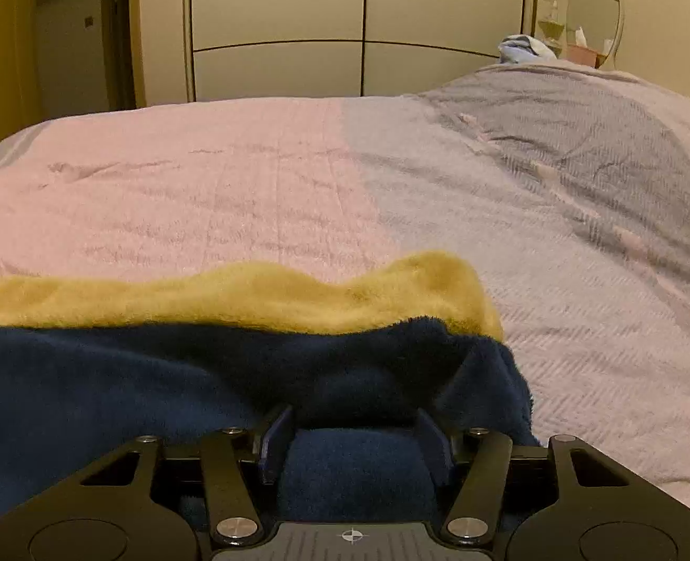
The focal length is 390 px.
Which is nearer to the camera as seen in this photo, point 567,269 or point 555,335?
point 555,335

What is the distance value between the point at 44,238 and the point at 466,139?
60.6cm

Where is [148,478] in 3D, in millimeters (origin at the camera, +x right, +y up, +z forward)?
(-41, -39, 65)

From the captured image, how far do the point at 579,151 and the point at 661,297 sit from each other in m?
0.350

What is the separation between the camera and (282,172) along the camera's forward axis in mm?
437

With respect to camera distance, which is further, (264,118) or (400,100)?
(400,100)

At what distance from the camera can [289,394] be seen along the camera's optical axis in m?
0.128

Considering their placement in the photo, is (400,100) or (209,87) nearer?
(400,100)

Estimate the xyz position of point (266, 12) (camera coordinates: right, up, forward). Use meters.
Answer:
(-0.383, 1.314, 1.542)

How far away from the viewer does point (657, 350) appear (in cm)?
18.5

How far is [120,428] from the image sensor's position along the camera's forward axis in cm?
11.5

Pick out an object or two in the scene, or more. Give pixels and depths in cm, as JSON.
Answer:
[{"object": "grey cover", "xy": [590, 230], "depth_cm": 33.6}]

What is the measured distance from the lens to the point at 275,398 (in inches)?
5.06

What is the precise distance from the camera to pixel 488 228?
0.322 m

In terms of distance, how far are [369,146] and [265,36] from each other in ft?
5.062

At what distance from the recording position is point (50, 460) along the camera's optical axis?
0.104 metres

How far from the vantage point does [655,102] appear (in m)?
0.506

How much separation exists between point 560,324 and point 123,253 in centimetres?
33.5
